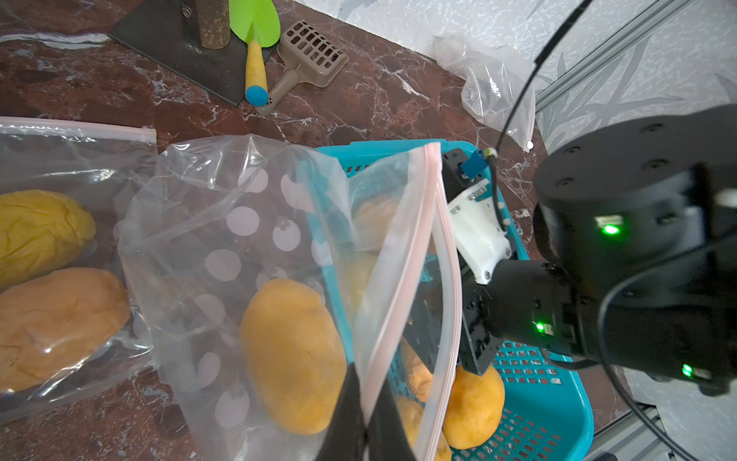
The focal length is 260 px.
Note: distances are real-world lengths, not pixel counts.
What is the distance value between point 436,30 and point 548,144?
0.46 metres

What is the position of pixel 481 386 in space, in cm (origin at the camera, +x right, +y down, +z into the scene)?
(12.5, 16.1, 28.3)

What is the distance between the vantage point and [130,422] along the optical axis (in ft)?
0.68

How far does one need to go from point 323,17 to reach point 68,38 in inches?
13.36

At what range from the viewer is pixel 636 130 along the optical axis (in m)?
0.12

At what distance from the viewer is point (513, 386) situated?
1.126 feet

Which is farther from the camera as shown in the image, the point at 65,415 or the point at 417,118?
the point at 417,118

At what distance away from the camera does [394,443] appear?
0.06m

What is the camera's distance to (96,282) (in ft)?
0.61

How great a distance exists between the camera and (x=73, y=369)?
180 millimetres

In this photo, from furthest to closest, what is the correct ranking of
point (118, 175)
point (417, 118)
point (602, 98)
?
1. point (602, 98)
2. point (417, 118)
3. point (118, 175)

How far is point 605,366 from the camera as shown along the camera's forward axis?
5.68 inches

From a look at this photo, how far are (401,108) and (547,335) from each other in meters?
0.41

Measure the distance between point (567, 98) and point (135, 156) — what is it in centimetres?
93.2

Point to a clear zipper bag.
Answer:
(403,259)

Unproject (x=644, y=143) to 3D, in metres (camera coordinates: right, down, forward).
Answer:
(0.116, -0.034, 0.107)

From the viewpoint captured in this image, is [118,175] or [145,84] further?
[145,84]

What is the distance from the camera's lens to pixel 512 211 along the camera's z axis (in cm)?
52.8
